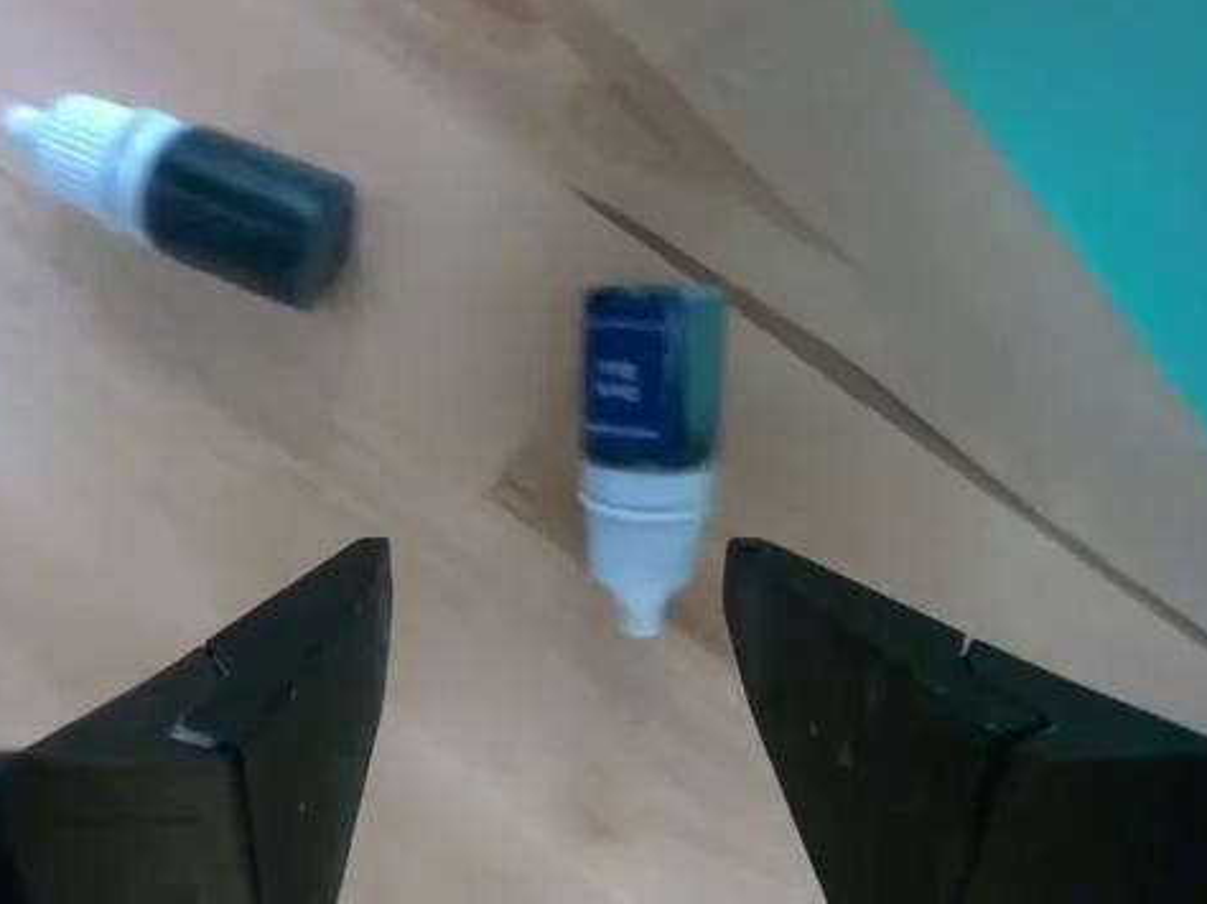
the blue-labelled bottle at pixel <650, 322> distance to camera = 10.3 centimetres
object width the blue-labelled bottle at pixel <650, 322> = 1.7 centimetres
